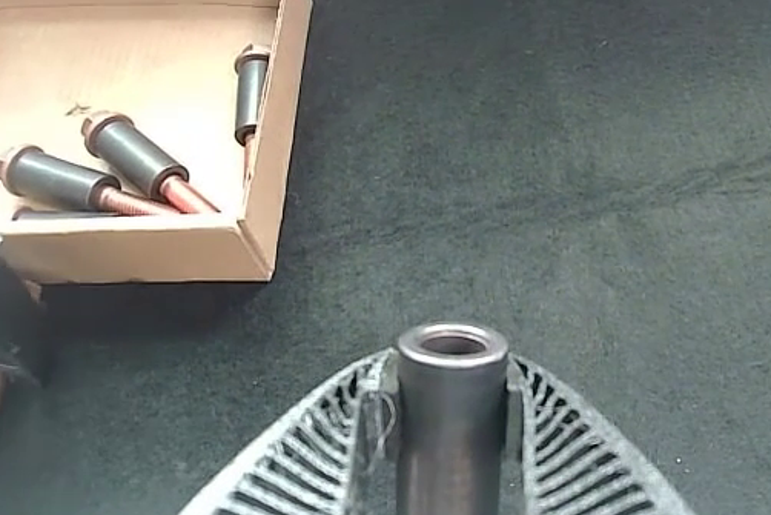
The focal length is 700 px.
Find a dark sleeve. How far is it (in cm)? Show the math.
Location: (450, 452)
Edge pixels: (400, 438), (504, 438)
Apparent size = 504 - 400 = 104 px
Physical size ~ 1.8 cm
Distance from the camera = focal length * physical size / apparent size = 700 * 1.8 / 104 = 12.1 cm
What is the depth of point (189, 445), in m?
0.24
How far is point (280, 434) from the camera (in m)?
0.10
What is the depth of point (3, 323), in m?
0.24
